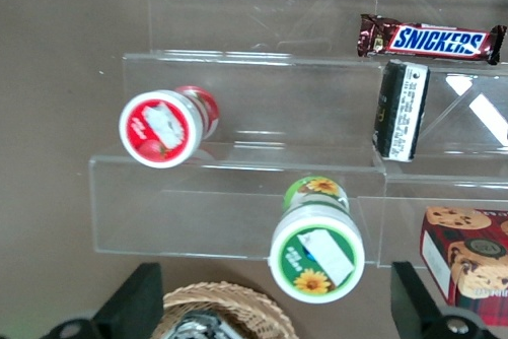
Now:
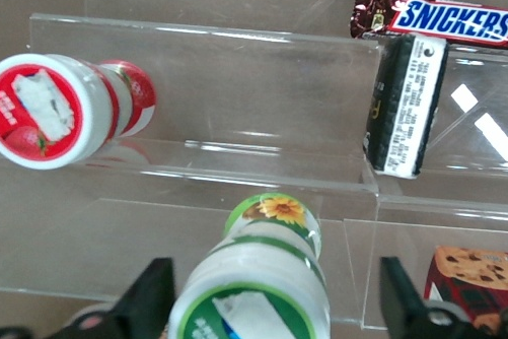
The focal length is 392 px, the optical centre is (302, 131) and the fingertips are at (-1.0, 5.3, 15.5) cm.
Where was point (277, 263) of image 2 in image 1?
[331, 213]
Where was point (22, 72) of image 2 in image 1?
[149, 104]
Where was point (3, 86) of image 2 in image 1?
[136, 114]
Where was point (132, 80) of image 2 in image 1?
[205, 101]
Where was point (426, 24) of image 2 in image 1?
[415, 45]
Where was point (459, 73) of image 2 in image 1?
[441, 82]
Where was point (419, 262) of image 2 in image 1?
[415, 221]
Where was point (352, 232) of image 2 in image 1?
[365, 206]
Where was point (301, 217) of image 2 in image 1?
[336, 191]
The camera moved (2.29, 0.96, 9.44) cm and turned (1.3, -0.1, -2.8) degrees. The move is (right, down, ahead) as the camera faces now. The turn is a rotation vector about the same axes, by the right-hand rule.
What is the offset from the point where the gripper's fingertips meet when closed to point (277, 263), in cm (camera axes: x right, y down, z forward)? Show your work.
Match in image 1: (331, 213)
Lens distortion: small
With the camera's turn undone = (331, 213) rotated by (-1.3, 0.1, 2.8) degrees = (328, 224)
Disparity in x = 328 - 277 = 51 px
Pixels from centre = 328 - 302 = 26 px
Depth = (focal length × move right - pixels from centre × move ahead) / disparity = (392 × 2.29 - 26 × 9.44) / 51 = (897.68 - 245.44) / 51 = 652.24 / 51 = 12.8 cm
Right of the camera = (x - centre x) × depth / focal length = (277 - 302) × 12.8 / 392 = -0.8 cm
Down from the camera = (y - centre y) × depth / focal length = (263 - 131) × 12.8 / 392 = 4.3 cm
From the fingertips = (right, down, depth) - fingertips = (-0.8, 4.3, 12.8) - (-1.0, 5.3, 15.5) = (0.2, -1.0, -2.7) cm
Is that point where the fingertips would close? maybe
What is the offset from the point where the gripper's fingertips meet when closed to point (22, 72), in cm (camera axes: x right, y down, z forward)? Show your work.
Match in image 1: (149, 104)
Lens distortion: small
With the camera's turn undone = (149, 104) rotated by (-1.3, 0.1, 2.8) degrees = (151, 106)
Disparity in x = 151 - 22 = 129 px
Pixels from centre = 151 - 302 = -151 px
Depth = (focal length × move right - pixels from centre × move ahead) / disparity = (392 × 2.29 - (-151) × 9.44) / 129 = (897.68 - (-1425.44)) / 129 = 2323.12 / 129 = 18.0 cm
Right of the camera ≈ -13.0 cm
Down from the camera ≈ -2.8 cm
From the fingertips = (right, down, depth) - fingertips = (-13.0, -2.8, 18.0) - (-1.0, 5.3, 15.5) = (-12.0, -8.1, 2.5) cm
Is that point where the fingertips would close? no
